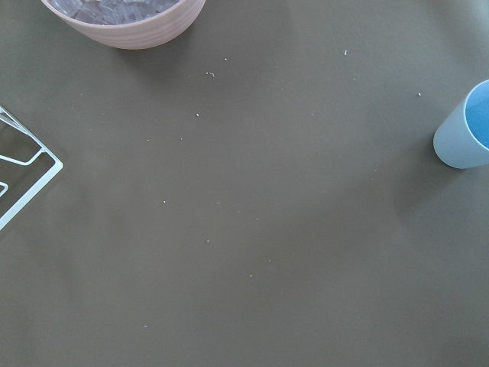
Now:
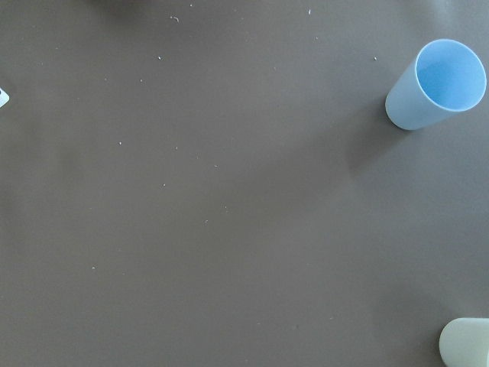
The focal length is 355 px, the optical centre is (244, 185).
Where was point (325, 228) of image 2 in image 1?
[374, 279]
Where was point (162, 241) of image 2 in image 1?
[208, 299]
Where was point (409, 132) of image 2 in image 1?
[463, 170]
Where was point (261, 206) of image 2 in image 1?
[306, 259]
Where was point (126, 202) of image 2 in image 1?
[172, 260]
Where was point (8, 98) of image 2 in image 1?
[62, 165]
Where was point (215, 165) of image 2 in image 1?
[257, 218]
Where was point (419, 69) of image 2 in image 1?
[468, 108]
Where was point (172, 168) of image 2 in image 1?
[214, 224]
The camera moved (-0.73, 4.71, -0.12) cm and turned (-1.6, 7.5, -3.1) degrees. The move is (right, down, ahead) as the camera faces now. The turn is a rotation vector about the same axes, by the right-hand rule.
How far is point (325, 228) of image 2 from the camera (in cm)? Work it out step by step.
In image 1: (374, 279)
Lens distortion: small
Corrected for the turn = (374, 279) rotated by (1.6, -7.5, 3.1) degrees = (318, 271)
Parallax in y = 271 - 228 = 43 px
Pixels from centre = 271 - 185 = 86 px
Depth = (focal length * move down - pixels from centre * move ahead) / parallax = (355 * 4.71 - 86 * (-0.12)) / 43 = (1672.05 - (-10.32)) / 43 = 1682.37 / 43 = 39.1 cm
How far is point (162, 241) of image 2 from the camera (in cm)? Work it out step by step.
In image 1: (208, 299)
Lens distortion: small
Corrected for the turn = (208, 299) rotated by (1.6, -7.5, 3.1) degrees = (155, 287)
Parallax in y = 287 - 241 = 46 px
Pixels from centre = 287 - 185 = 102 px
Depth = (focal length * move down - pixels from centre * move ahead) / parallax = (355 * 4.71 - 102 * (-0.12)) / 46 = (1672.05 - (-12.24)) / 46 = 1684.29 / 46 = 36.6 cm
